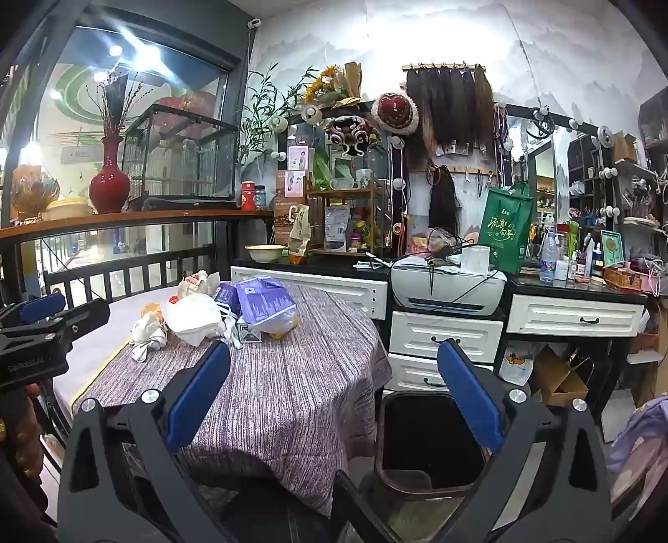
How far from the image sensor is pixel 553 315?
69.3cm

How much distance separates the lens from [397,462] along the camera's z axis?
0.58m

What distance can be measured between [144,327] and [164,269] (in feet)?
4.45

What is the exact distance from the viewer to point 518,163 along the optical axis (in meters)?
0.97

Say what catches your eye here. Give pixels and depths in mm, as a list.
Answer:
- mask [193, 317]: 398 mm
- printer [446, 284]: 805 mm
- dark bin [425, 442]: 544 mm
- green bag [507, 227]: 810 mm

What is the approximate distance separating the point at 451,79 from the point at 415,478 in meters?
1.71

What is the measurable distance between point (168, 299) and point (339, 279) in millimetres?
629

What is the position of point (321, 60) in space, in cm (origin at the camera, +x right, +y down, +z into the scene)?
(-9.2, -139.5, 128.5)

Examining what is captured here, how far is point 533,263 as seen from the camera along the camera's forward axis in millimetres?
909

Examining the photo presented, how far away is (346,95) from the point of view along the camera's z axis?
47.58 inches

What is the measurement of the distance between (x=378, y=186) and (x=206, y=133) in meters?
1.17

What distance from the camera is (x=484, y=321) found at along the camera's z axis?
806 millimetres

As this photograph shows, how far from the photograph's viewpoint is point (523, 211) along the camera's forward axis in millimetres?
755

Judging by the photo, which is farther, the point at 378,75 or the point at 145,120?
the point at 378,75

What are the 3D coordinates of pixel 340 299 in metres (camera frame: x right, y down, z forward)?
(0.015, 0.082, 0.747)

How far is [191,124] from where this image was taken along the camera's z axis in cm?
105.0

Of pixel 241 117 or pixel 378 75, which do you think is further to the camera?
pixel 241 117

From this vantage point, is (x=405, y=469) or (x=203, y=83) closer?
(x=405, y=469)
